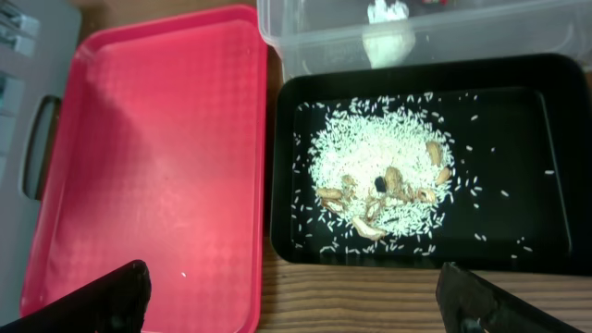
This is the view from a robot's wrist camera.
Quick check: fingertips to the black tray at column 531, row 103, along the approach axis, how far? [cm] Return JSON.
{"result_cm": 21.8}

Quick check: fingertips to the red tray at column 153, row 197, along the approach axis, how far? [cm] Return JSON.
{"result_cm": 23.8}

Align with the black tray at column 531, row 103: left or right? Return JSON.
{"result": "right"}

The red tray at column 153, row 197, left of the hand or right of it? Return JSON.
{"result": "left"}

